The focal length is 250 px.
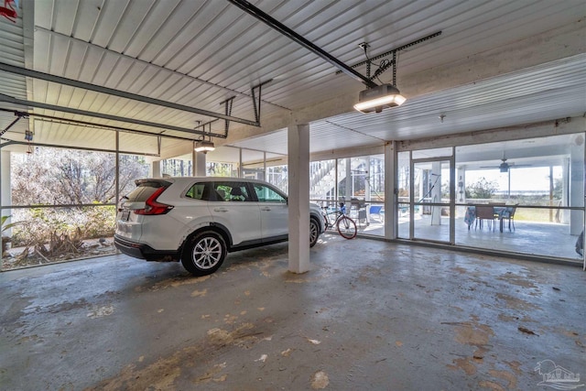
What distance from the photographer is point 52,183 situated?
23.4ft

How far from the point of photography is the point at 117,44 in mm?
2498

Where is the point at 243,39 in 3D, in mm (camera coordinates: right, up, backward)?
(-483, 1508, -2416)

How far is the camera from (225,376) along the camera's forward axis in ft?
5.88

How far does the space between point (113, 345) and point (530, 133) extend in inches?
301

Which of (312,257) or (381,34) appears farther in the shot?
(312,257)

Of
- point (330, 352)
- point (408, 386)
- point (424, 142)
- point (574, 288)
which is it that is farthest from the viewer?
point (424, 142)

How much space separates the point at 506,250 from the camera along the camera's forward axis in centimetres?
545

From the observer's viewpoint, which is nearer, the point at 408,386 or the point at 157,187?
the point at 408,386

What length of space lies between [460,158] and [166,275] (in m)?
7.09

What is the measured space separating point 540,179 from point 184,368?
7360 mm

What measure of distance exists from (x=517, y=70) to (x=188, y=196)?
4243mm

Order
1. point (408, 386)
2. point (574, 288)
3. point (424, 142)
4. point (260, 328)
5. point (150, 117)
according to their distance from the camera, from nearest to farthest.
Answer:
point (408, 386) → point (260, 328) → point (574, 288) → point (150, 117) → point (424, 142)

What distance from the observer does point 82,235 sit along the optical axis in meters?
6.23

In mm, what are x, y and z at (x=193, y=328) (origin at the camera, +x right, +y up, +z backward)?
(-977, -1306, -2453)

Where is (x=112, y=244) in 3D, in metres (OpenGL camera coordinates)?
(-4.47, -1.22, -6.17)

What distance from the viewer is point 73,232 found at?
20.0 ft

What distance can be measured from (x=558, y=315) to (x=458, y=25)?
10.5 feet

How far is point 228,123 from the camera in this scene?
524cm

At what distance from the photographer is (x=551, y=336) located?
2.33 meters

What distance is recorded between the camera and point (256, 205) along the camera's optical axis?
466 cm

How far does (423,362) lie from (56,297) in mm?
4286
